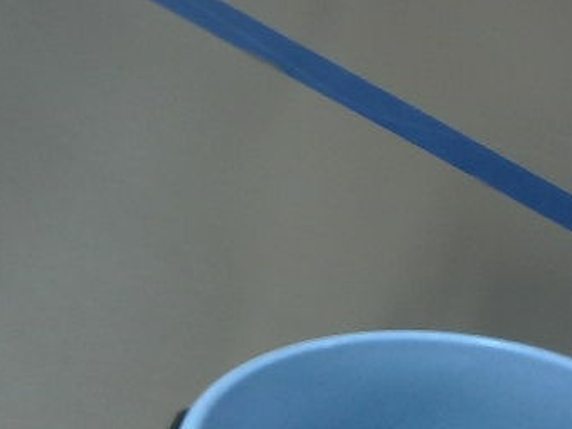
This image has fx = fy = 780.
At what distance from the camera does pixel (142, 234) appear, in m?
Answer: about 0.237 m
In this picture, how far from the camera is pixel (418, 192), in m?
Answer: about 0.236 m
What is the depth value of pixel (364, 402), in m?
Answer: about 0.150 m
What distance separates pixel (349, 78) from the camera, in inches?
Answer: about 9.2 in
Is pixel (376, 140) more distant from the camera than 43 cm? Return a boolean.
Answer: false
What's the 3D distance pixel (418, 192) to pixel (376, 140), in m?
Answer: about 0.021 m
